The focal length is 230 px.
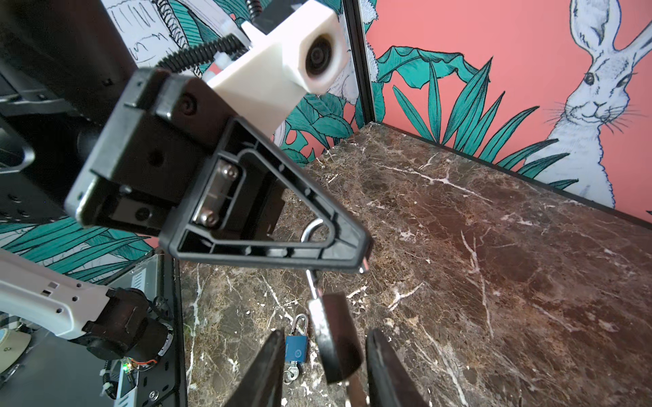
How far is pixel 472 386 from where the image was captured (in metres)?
0.280

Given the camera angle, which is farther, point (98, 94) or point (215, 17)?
point (215, 17)

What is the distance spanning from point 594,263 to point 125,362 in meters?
0.791

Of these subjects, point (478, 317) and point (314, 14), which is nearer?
point (314, 14)

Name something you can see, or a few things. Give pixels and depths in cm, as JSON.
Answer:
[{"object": "dark padlock", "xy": [339, 345], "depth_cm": 7.8}]

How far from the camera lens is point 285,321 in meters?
0.407

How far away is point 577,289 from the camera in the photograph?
1.019 ft

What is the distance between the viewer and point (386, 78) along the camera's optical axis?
66.7cm

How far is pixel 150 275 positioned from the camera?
59.7cm

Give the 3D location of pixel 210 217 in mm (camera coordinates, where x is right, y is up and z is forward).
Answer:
(-50, -3, 101)

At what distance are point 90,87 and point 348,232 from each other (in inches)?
5.74

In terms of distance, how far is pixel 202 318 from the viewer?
465 millimetres

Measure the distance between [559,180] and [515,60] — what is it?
22.5 cm

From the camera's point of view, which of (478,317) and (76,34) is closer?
(76,34)

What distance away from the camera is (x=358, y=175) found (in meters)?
0.610

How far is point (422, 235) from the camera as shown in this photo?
1.434 feet

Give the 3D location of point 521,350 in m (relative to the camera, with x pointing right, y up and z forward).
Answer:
(0.251, -0.165, 0.288)

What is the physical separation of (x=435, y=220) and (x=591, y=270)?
21.1 centimetres
